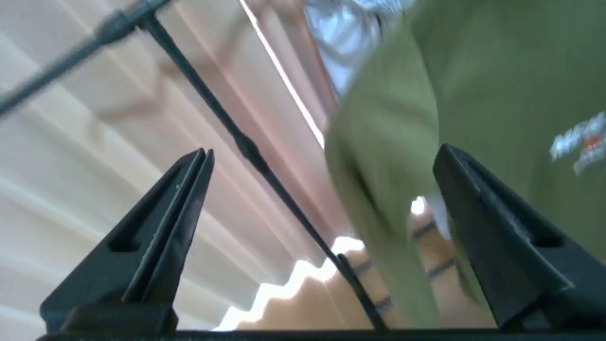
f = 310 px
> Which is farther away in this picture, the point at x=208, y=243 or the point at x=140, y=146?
The point at x=208, y=243
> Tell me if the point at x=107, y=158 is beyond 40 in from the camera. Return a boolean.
False
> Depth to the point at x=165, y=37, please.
18.1 in
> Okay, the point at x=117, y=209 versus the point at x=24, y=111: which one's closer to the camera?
The point at x=24, y=111
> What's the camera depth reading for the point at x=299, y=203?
42.0 in
